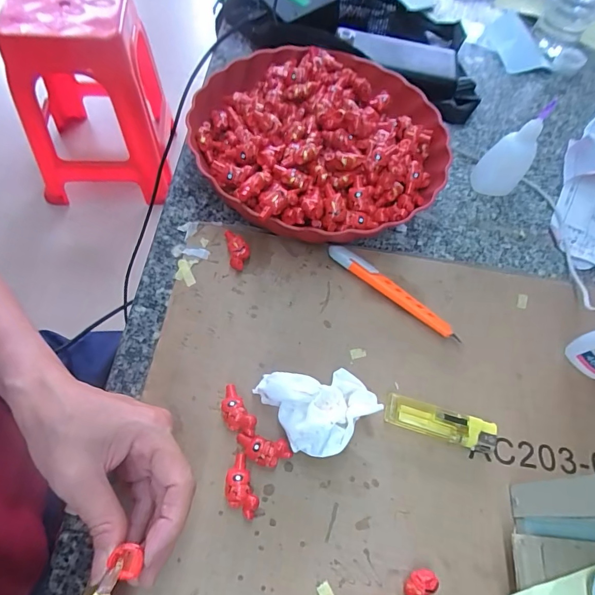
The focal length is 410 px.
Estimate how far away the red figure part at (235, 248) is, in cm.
35.6
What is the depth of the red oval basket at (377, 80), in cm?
40.1
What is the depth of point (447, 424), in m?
0.30
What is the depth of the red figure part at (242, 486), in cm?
26.9
